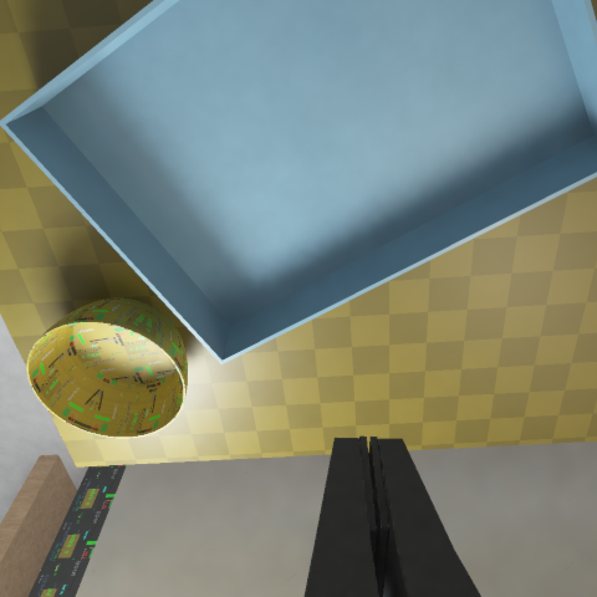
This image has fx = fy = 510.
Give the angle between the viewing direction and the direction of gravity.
Approximately 33 degrees
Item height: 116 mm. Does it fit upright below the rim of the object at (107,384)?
No
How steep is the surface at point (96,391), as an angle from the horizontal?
Approximately 71 degrees
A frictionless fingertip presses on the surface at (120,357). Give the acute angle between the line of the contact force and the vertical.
Approximately 0 degrees
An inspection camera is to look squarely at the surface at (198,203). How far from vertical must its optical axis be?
Approximately 0 degrees
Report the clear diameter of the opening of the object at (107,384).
Approximately 135 mm
